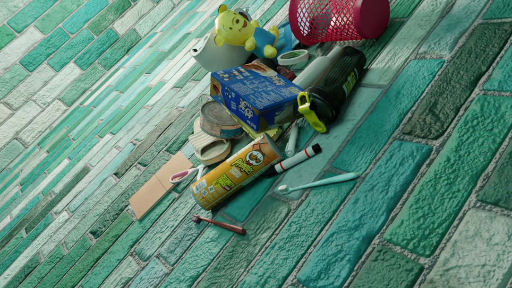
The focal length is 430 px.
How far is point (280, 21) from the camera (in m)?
1.398
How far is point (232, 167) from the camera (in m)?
0.962
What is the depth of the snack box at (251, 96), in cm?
106.1
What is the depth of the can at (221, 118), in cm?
118.5
